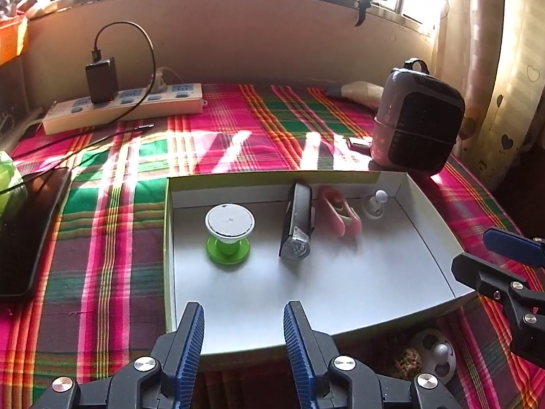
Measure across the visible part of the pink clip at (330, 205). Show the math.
Physical size: about 4.9 cm
Edges: (319, 190), (352, 234)
Apparent size = sqrt((352 - 319)^2 + (234 - 190)^2) = 55 px
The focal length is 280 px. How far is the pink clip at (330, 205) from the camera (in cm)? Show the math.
Distance from the camera = focal length * physical size / apparent size = 280 * 4.9 / 55 = 24.9 cm
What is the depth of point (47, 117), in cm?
32.7
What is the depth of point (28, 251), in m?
0.189
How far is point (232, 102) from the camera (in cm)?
41.6
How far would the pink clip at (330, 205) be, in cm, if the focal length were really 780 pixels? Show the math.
Distance from the camera = focal length * physical size / apparent size = 780 * 4.9 / 55 = 69.5 cm
